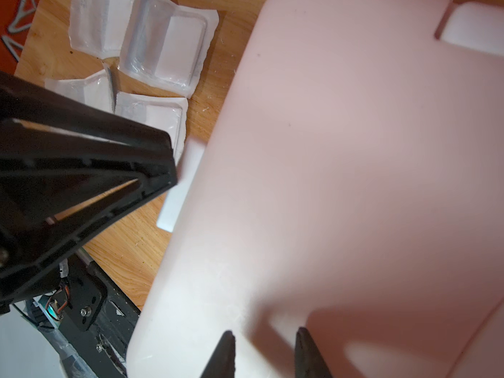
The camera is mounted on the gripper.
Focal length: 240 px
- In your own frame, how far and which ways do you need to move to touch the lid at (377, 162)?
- 0.040 meters to the right, 0.061 meters up, 0.025 meters forward
